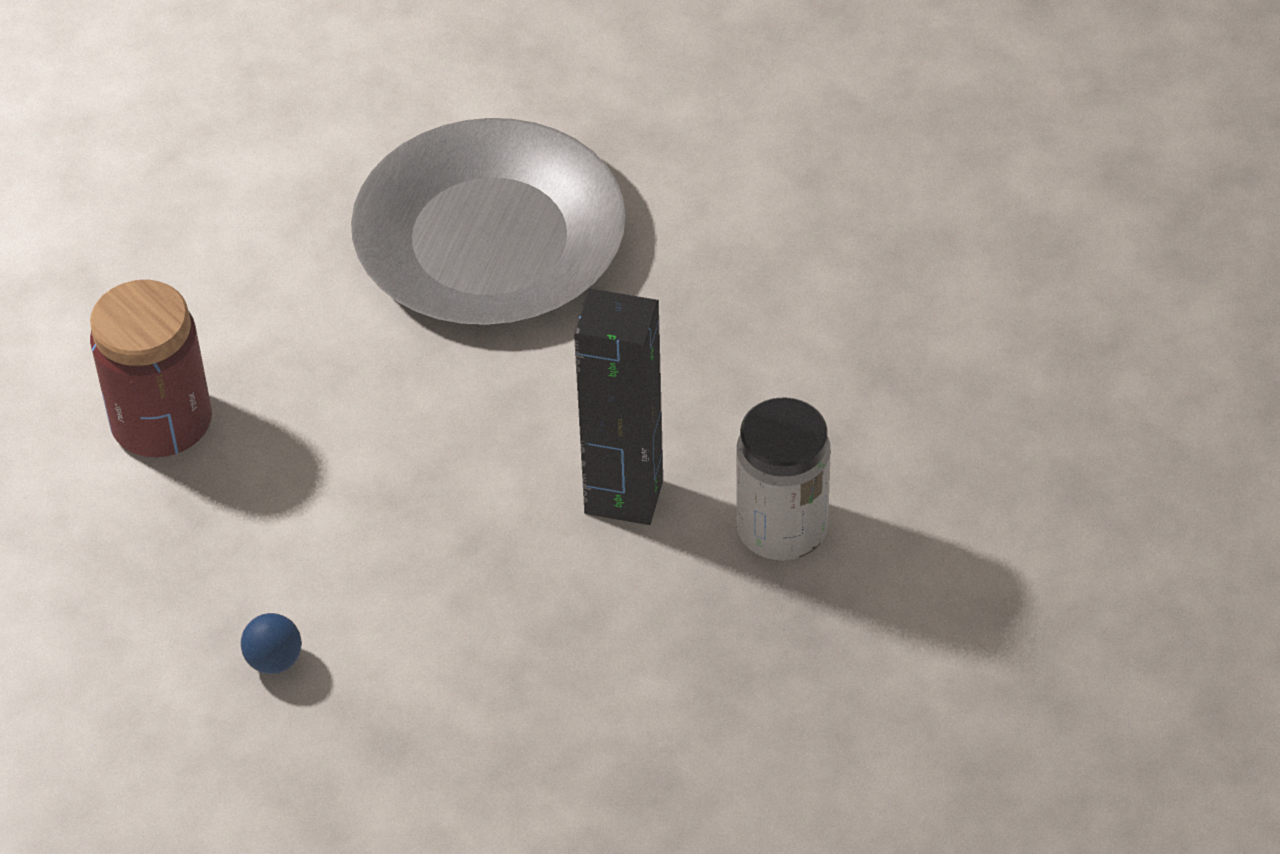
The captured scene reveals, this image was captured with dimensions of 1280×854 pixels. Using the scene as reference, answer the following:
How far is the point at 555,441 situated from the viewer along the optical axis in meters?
2.31

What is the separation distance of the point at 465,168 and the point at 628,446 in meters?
0.34

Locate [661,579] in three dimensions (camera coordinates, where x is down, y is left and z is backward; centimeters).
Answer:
(10.0, -1.4, -223.7)

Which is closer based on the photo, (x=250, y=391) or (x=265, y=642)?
(x=265, y=642)

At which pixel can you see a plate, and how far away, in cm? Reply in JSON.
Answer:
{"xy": [488, 221], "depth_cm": 242.5}

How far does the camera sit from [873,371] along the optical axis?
7.676ft

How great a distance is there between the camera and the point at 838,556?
2.25 meters

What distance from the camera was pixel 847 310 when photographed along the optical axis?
7.786 feet

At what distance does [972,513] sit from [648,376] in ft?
0.85

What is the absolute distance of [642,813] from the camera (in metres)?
2.13

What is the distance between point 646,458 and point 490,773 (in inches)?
8.96

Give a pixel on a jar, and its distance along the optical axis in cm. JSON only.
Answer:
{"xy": [150, 368], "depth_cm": 223.0}

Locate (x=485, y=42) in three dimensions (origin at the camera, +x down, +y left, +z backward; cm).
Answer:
(-28.6, 11.5, -253.9)

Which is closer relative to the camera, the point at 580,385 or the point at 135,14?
the point at 580,385

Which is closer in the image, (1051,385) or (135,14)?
(1051,385)

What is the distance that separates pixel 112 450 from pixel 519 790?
39.2cm

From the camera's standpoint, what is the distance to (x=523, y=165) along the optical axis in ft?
8.04

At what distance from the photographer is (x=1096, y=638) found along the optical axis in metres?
2.20

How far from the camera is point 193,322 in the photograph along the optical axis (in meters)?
2.26
